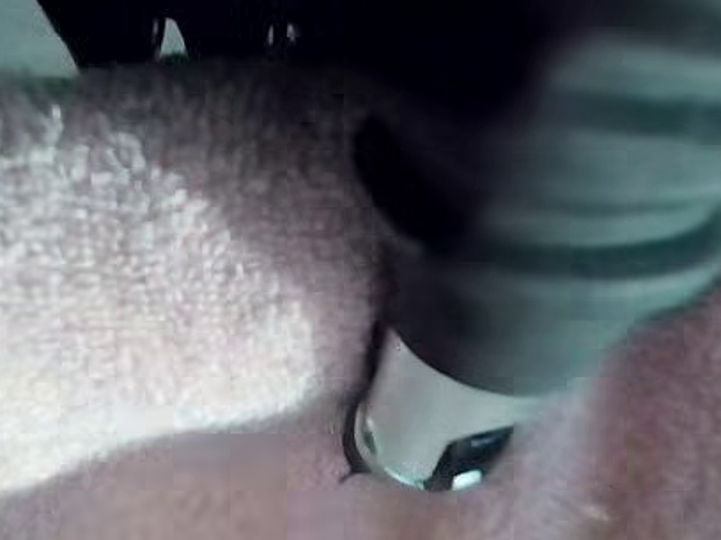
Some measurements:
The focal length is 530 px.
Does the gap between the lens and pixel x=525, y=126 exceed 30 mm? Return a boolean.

True

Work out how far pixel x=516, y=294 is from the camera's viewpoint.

86 mm

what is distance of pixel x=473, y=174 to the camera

78 mm

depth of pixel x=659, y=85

65 mm

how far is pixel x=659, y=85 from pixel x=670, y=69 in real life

2 mm

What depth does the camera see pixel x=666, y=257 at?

85 mm

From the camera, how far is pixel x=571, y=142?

69 mm

